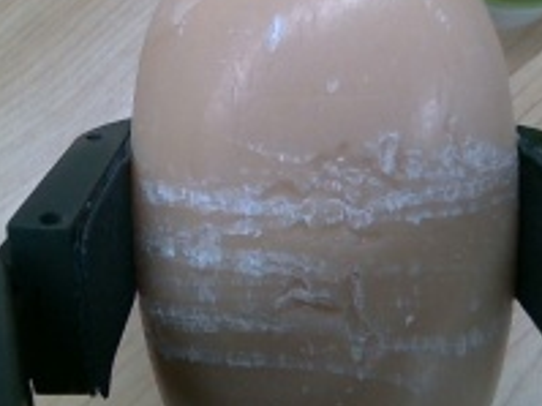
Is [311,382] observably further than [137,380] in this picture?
No

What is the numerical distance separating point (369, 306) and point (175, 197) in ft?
0.088

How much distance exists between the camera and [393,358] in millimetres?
74

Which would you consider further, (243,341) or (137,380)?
(137,380)

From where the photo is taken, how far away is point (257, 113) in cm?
6.9

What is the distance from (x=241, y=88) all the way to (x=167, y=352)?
3.6 centimetres

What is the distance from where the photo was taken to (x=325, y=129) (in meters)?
0.068

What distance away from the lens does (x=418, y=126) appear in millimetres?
69

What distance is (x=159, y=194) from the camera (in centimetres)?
7.4

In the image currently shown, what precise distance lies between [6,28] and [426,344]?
0.471ft

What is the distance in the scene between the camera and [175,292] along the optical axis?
0.075m

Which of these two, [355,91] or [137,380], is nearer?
[355,91]

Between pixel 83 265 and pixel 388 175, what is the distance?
1.44 inches

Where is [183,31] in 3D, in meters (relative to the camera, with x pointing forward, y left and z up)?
(0.073, 0.011, 0.022)

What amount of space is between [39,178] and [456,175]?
4.94 inches

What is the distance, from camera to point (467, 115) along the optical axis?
0.071 metres

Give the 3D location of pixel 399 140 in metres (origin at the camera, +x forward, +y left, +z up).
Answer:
(0.069, -0.015, 0.007)

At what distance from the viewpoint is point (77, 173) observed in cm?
7.7

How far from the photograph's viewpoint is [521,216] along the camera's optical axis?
0.278ft

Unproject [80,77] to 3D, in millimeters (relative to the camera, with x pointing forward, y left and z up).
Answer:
(161, 53, 35)

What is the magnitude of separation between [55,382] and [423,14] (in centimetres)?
6.3
